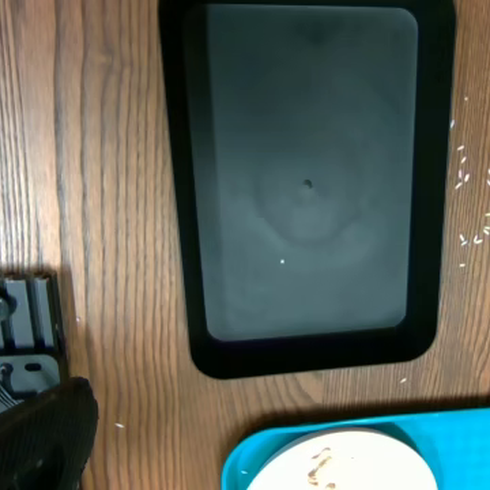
### Say the depth of the black tray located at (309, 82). Give it in millimetres.
316

### Identify whether the end effector should move up or down in the wrist image to point at the black tray.
up

